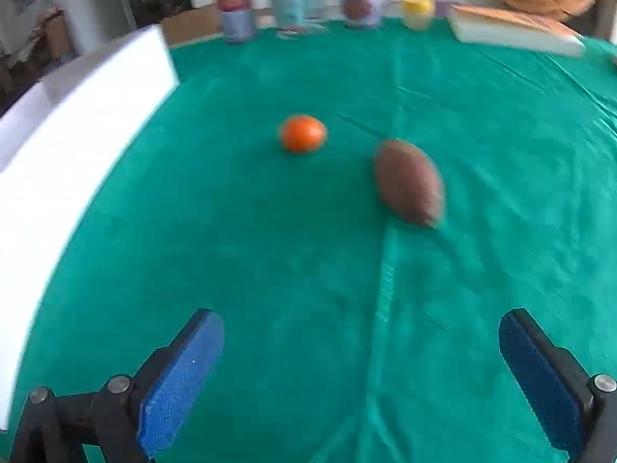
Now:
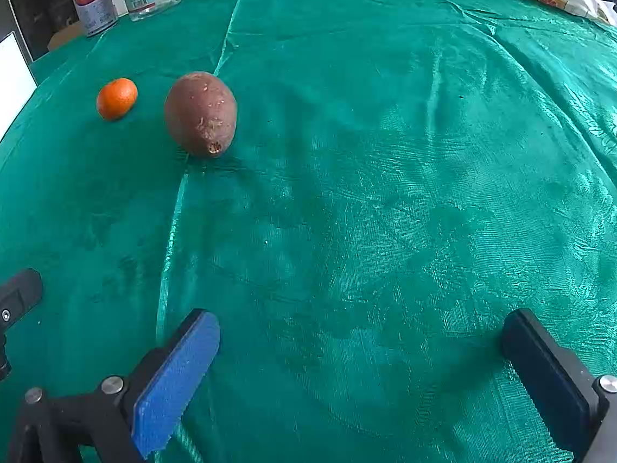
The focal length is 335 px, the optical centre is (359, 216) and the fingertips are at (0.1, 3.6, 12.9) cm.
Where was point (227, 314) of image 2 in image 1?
[437, 353]
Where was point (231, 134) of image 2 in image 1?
[440, 209]
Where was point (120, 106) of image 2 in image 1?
[310, 143]
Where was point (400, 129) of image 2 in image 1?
[557, 226]
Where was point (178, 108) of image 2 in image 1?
[398, 178]
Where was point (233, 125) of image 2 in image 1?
[440, 201]
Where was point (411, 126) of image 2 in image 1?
[562, 223]
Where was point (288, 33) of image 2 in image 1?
[454, 103]
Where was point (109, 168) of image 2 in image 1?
[303, 203]
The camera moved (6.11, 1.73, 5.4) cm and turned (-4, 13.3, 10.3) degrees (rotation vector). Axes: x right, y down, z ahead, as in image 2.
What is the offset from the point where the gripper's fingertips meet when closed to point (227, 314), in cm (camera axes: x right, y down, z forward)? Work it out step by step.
Same point in image 1: (437, 353)
Lens distortion: too large to triangulate
Estimated depth ≈ 11.4 cm
Right of the camera ≈ -4.9 cm
Down from the camera ≈ 3.7 cm
From the fingertips = (right, down, depth) - fingertips = (-4.9, 3.7, 11.4) - (0.1, 3.6, 12.9) = (-5.0, 0.1, -1.5) cm
Would the fingertips close on that exact spot? no
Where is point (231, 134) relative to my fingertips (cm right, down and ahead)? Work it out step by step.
Same point in image 1: (440, 209)
Lens distortion: too large to triangulate
Estimated depth ≈ 15.0 cm
Right of the camera ≈ -6.2 cm
Down from the camera ≈ -3.9 cm
From the fingertips = (right, down, depth) - fingertips = (-6.2, -3.9, 15.0) - (0.1, 3.6, 12.9) = (-6.3, -7.5, 2.1) cm
Would the fingertips close on that exact spot? no
